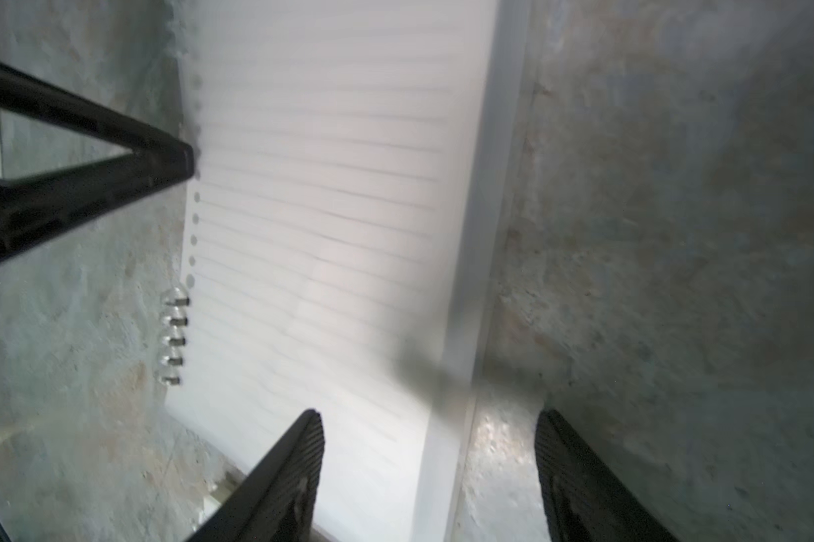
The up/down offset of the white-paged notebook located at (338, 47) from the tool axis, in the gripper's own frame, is 92 millimeters up.
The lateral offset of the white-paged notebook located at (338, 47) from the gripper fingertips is 31 millimeters to the left.
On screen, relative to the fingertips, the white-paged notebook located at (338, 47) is higher.
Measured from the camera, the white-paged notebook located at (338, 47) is 120 millimeters away.
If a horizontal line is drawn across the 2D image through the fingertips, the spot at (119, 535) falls below it.
